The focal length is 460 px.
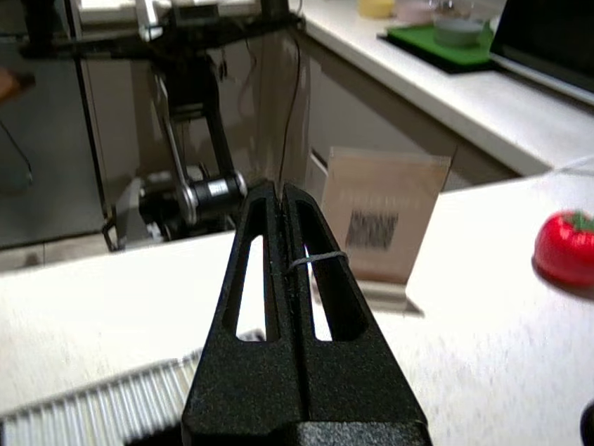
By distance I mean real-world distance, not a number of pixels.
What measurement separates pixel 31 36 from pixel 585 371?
123.2 centimetres

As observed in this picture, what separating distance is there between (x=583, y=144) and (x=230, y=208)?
799 mm

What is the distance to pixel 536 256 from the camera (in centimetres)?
54.4

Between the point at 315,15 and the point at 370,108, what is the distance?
0.414 metres

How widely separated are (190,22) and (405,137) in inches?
22.81

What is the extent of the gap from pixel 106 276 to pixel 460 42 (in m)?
1.017

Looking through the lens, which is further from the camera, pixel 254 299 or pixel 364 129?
pixel 364 129

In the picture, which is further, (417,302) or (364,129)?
(364,129)

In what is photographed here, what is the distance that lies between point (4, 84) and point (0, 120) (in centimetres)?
54.4

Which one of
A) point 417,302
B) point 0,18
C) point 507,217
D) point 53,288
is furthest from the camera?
point 0,18

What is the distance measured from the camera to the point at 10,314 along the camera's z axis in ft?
1.331

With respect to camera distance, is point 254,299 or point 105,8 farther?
point 105,8

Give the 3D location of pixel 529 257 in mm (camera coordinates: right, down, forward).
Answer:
(268, 40, 567)

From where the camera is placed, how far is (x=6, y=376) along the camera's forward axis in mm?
355

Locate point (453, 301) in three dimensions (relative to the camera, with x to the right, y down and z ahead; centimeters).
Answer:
(16.0, 8.2, 49.6)

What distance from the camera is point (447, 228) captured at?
1.944ft

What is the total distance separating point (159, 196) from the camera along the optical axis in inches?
61.44

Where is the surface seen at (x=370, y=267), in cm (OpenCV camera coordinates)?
(7.2, 4.6, 47.8)

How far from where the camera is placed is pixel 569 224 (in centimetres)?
51.9

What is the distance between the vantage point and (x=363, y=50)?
1.157m

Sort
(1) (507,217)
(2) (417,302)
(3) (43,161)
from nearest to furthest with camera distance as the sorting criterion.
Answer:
1. (2) (417,302)
2. (1) (507,217)
3. (3) (43,161)

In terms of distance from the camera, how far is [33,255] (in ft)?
5.306

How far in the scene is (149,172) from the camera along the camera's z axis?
1736 millimetres
